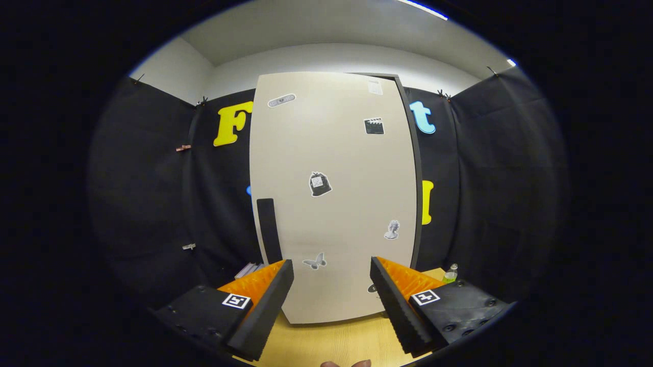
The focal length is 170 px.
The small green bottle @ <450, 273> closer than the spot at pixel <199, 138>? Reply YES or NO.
YES
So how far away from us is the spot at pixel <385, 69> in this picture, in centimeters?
87.7 cm
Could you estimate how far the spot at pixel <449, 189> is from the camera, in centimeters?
90.2 cm
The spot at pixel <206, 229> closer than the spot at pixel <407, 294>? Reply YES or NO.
NO
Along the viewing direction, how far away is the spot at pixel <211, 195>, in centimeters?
68.5 cm
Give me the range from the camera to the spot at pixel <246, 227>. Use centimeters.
71.4 cm
